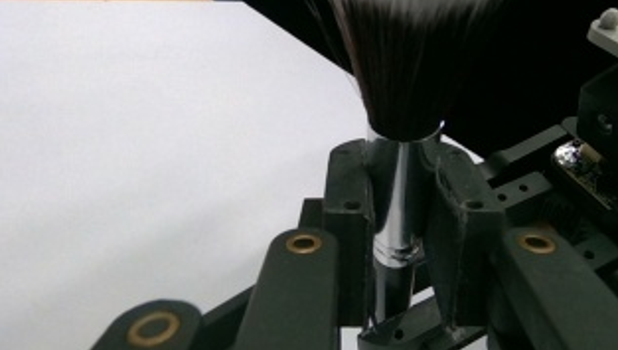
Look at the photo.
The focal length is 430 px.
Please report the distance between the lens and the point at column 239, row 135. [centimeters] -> 35.7
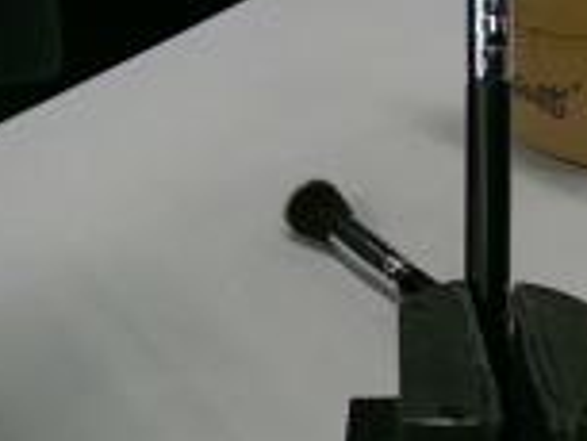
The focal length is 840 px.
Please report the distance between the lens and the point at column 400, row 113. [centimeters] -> 39.8
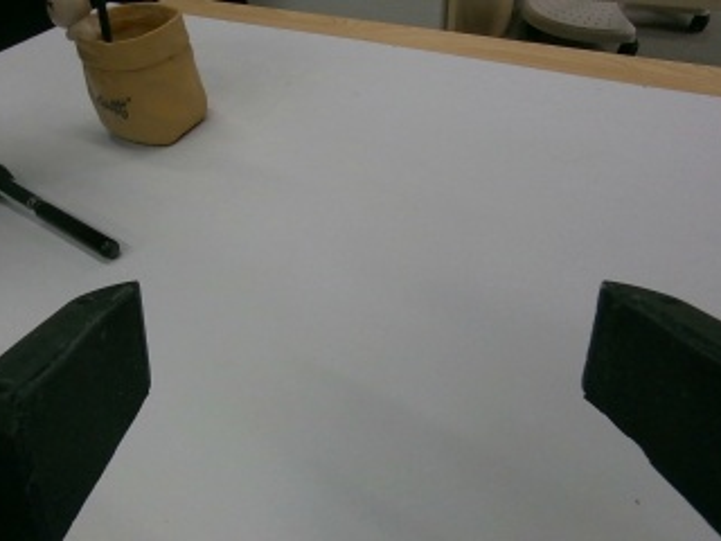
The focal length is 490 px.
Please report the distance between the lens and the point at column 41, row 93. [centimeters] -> 42.6
